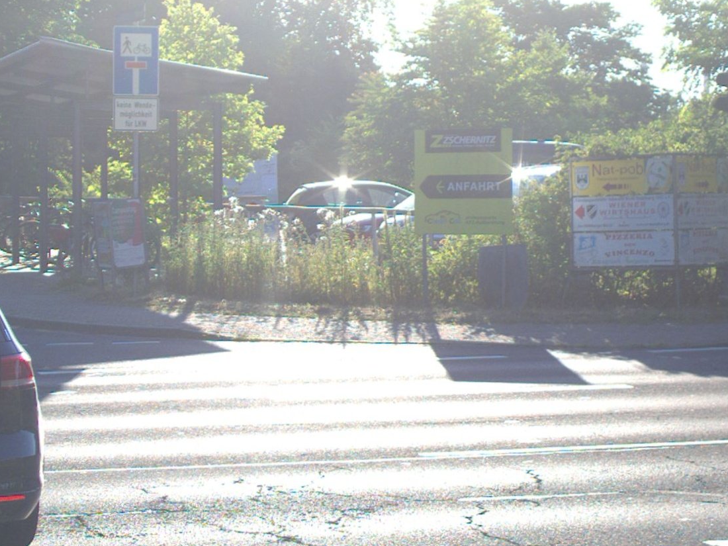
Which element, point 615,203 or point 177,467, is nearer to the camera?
point 177,467

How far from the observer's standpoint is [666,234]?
26.6 m

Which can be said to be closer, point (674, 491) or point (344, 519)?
point (344, 519)

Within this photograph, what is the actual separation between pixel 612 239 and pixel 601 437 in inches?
457

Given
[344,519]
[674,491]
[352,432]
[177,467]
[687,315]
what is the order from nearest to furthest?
[344,519] < [674,491] < [177,467] < [352,432] < [687,315]

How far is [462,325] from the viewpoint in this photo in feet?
84.0

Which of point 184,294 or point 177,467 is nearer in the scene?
point 177,467

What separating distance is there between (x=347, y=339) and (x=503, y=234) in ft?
10.6

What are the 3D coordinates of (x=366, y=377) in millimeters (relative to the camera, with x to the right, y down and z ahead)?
(28, 946, 20745)

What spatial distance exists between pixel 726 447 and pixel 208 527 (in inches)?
187

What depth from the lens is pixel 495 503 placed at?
12476 millimetres

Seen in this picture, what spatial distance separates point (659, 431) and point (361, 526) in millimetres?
5093

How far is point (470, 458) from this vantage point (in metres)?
14.5

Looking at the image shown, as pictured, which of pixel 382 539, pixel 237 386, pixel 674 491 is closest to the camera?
pixel 382 539

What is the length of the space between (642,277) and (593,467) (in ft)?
43.0

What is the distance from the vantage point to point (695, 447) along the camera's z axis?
15.1 meters

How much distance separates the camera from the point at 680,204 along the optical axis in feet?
86.8

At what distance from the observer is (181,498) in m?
12.7

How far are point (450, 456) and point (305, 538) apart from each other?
3508 mm

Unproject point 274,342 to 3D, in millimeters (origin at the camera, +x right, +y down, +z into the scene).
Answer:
(-967, 745, 24428)

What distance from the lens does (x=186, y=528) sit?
37.8 feet

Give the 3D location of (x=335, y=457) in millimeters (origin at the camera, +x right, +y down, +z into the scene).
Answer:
(-184, 1172, 14518)

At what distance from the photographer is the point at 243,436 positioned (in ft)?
52.1
